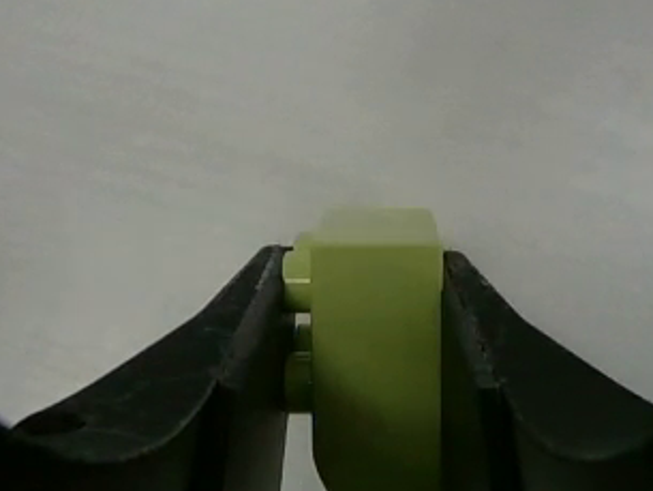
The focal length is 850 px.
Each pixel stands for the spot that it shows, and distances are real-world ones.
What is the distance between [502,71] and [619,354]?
6.6 cm

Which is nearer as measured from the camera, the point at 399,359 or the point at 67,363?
the point at 399,359

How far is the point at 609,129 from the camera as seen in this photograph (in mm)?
174

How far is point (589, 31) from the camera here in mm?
170

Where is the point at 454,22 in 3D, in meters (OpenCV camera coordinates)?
(0.027, -0.046, 0.170)

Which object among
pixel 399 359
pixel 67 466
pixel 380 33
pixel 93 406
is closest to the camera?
pixel 67 466

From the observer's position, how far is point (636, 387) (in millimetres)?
184

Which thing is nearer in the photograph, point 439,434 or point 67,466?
point 67,466

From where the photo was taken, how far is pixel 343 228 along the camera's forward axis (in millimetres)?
141

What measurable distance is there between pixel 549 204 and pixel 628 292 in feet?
0.085

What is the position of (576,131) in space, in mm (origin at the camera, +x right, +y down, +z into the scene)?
(53, -24, 174)

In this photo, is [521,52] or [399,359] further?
[521,52]

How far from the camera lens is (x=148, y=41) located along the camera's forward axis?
17.1 centimetres

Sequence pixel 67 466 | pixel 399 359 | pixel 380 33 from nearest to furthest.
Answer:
pixel 67 466 → pixel 399 359 → pixel 380 33

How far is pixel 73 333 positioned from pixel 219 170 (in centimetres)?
4.6

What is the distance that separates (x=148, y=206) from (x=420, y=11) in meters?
0.069

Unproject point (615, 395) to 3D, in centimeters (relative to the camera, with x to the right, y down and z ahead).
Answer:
(2.9, 1.5, 8.4)

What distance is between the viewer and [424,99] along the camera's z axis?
173 millimetres

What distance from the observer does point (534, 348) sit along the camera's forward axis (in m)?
0.099

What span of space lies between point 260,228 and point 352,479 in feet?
0.224

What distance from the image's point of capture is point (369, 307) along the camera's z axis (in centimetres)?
12.2

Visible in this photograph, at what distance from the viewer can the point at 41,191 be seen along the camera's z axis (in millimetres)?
177

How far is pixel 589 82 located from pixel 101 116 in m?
0.102
